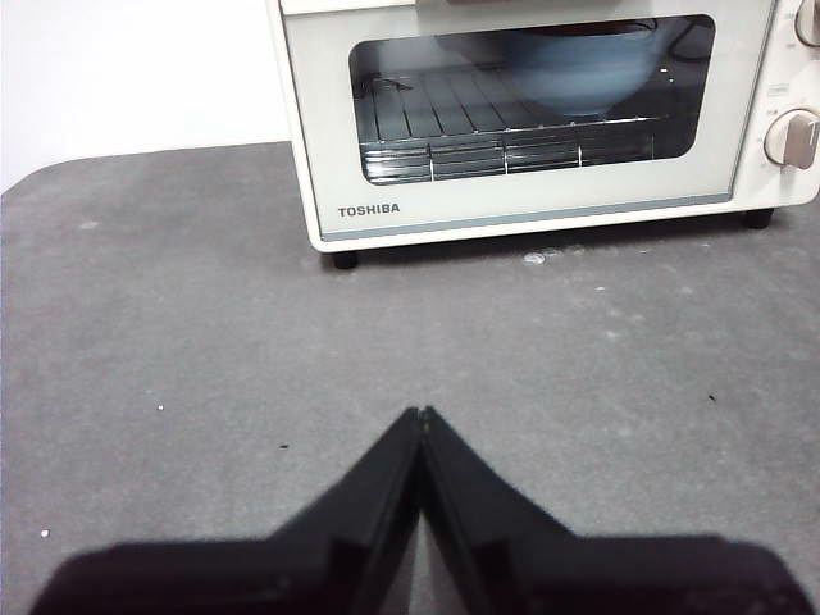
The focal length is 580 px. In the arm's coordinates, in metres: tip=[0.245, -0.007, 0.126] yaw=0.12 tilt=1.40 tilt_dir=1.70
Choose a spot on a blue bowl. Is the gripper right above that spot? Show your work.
Blue bowl: pixel (579, 76)
Going straight down, the gripper lands: below the image
Gap right in the image: about 0.099 m
Gap up in the image: about 0.289 m
Image right, in the arm's axes = (cos(yaw), sin(yaw)) = (cos(0.12), sin(0.12)) = (0.993, 0.120)
Image up, in the arm's axes = (-sin(yaw), cos(yaw)) = (-0.120, 0.993)
Move = gap right * image right + gap up * image up = 0.099 * (0.993, 0.120) + 0.289 * (-0.120, 0.993) = (0.064, 0.299) m
Goal = tip + move = (0.245, -0.007) + (0.064, 0.299) = (0.309, 0.292) m
Length of the move = sqrt(0.064^2 + 0.299^2) = 0.306 m
Lined up (within 0.02 m)? 0.306 >= 0.02, so no
